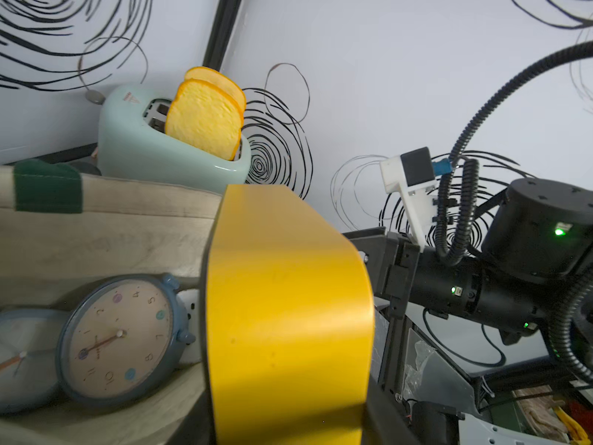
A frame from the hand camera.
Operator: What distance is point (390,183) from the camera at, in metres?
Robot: about 0.24 m
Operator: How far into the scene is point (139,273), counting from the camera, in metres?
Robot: about 0.29 m
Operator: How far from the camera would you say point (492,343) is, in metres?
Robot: about 0.61 m
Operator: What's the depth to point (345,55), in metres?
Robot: about 0.48 m
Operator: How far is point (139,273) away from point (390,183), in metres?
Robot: about 0.29 m
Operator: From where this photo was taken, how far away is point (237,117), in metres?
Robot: about 0.39 m
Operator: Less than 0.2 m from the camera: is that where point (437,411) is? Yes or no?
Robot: no
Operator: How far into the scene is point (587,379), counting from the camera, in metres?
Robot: about 0.19 m
